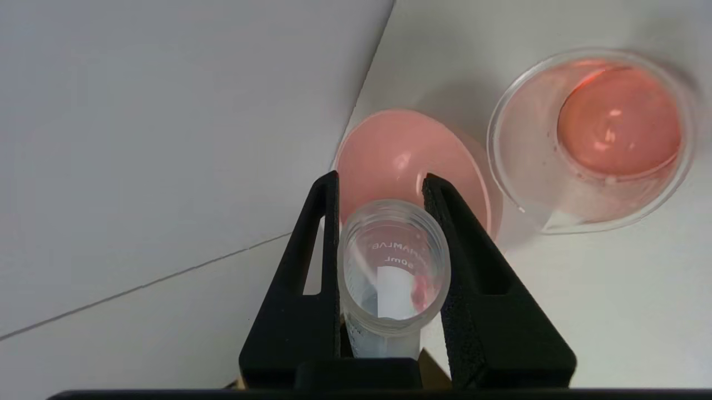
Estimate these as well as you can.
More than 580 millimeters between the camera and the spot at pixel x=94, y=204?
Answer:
no
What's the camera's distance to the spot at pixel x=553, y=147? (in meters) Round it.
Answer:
0.26
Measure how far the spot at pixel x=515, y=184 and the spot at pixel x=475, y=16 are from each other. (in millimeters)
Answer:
136
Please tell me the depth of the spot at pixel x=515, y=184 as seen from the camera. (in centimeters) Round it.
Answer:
29
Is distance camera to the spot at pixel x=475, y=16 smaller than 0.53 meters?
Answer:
yes
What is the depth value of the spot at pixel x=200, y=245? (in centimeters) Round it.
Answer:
37
